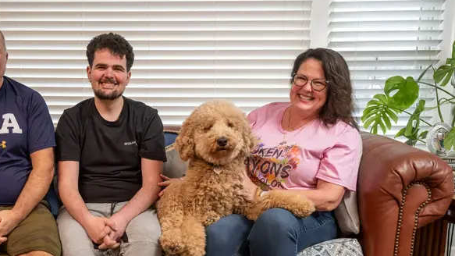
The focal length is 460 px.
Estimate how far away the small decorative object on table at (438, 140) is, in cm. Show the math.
Endpoints: (439, 122), (439, 156)
Actual span ≈ 16.5 cm
Span in pixels = 156 − 122 = 34 px
Distance from the camera = focal length × actual span ÷ span in pixels = 460 × 16.5 ÷ 34 = 223.2 cm
